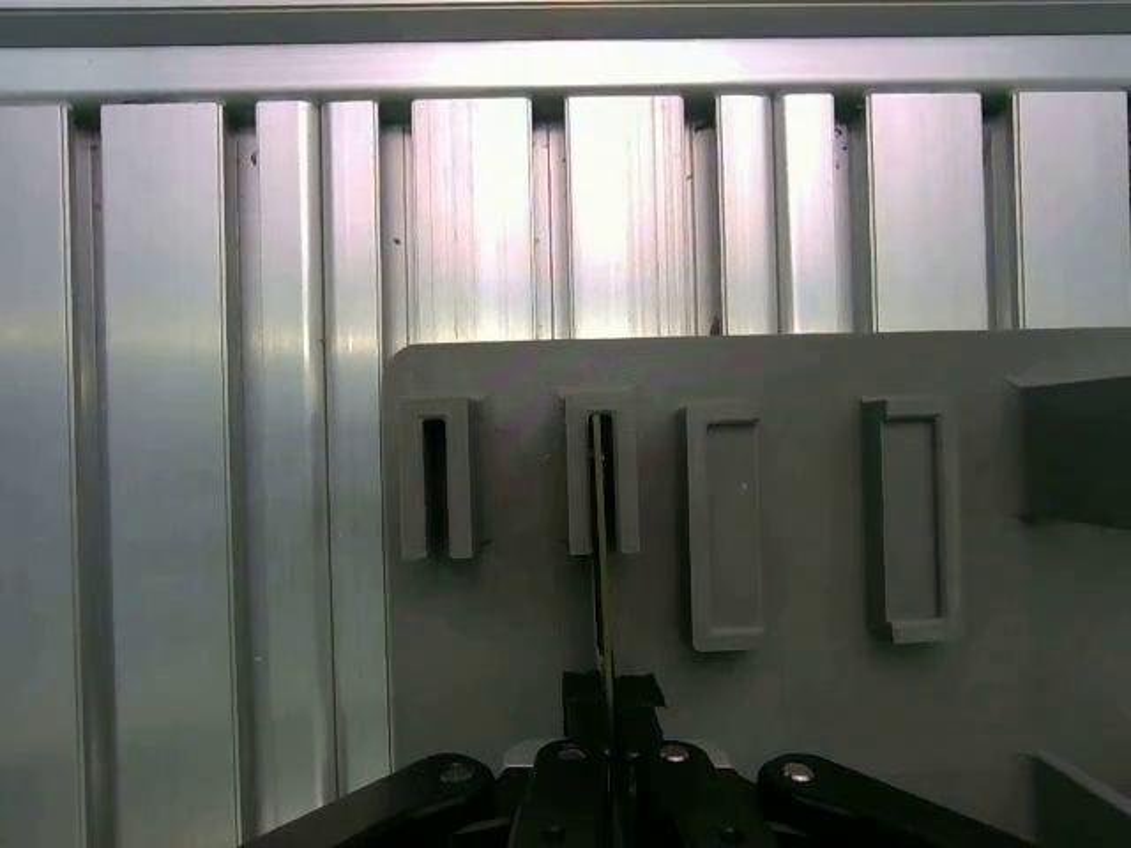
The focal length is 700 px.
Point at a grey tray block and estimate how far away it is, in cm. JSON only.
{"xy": [912, 511], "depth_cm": 16.7}
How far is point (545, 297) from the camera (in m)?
0.18
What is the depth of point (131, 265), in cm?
17.9
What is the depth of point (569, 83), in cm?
18.1
